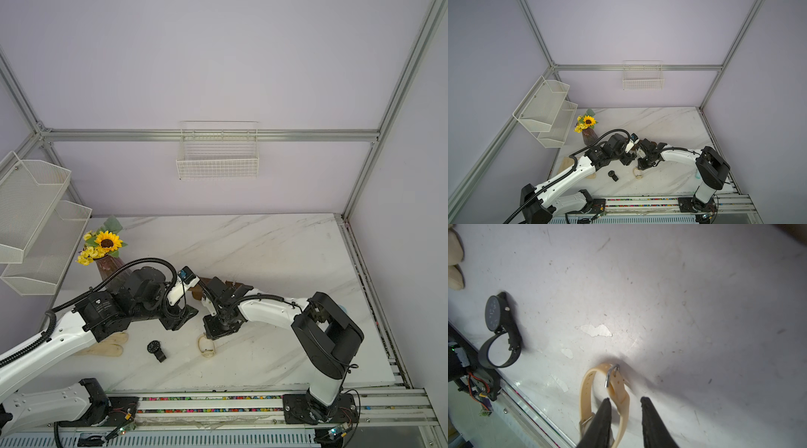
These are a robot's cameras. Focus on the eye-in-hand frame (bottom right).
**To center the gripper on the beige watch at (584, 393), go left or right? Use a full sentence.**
With the gripper as reference, the beige watch at (584, 393) sits to the left.

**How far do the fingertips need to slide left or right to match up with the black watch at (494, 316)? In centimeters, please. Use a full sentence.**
The left/right gap between the gripper fingers and the black watch at (494, 316) measures 15.6 cm to the left.

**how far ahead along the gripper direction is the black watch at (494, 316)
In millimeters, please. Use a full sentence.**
Along the tool axis, the black watch at (494, 316) sits beyond the tool tip by 77 mm.

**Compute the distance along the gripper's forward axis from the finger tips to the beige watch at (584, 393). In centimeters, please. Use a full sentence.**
The along-axis distance from the fingertips to the beige watch at (584, 393) works out to 2.6 cm.

